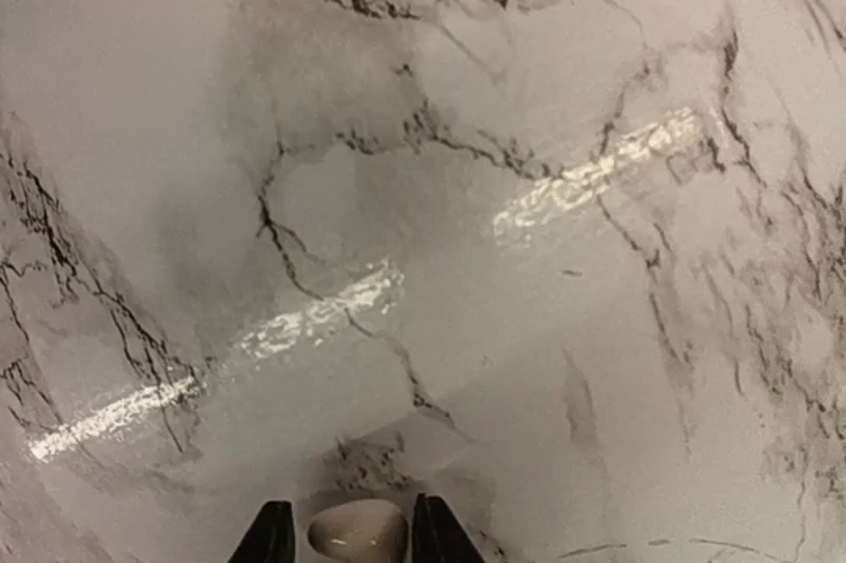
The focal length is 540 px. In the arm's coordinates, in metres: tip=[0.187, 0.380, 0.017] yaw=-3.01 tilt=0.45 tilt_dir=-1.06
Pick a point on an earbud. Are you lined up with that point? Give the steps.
Earbud: pixel (358, 537)
Where the gripper would land: (355, 524)
Gap right in the image ≈ 0.002 m
Gap up in the image ≈ 0.004 m
Image right, in the arm's axes = (cos(yaw), sin(yaw)) = (cos(-3.01), sin(-3.01)) = (-0.991, -0.131)
Image up, in the arm's axes = (-sin(yaw), cos(yaw)) = (0.131, -0.991)
Move = gap right · image right + gap up · image up = 0.002 · (-0.991, -0.131) + 0.004 · (0.131, -0.991) = (-0.001, -0.004) m
New position = tip + move = (0.187, 0.380) + (-0.001, -0.004) = (0.186, 0.376) m
Length of the move = √((-0.001)² + (-0.004)²) = 0.004 m
Lined up (within 0.02 m)? 0.004 < 0.02, so yes
